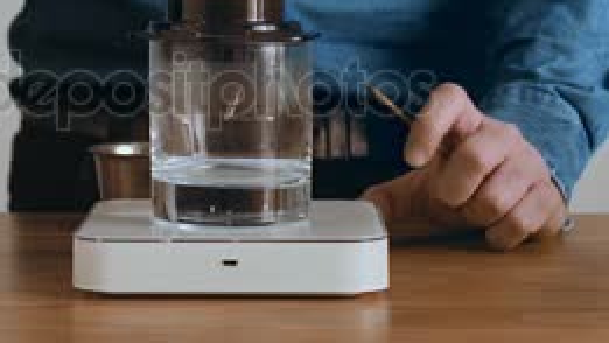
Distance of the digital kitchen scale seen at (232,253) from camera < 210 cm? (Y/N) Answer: Y
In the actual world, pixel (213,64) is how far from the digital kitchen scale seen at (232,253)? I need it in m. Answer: Roughly 0.101 m.
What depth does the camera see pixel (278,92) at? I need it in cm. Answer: Maybe 141.4 cm.
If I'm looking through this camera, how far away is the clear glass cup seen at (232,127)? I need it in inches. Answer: The camera is 55.7 in from the clear glass cup seen at (232,127).
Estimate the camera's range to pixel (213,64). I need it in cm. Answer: Looks like 140.8 cm.
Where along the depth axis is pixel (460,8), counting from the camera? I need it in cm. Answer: 182.0 cm or so.
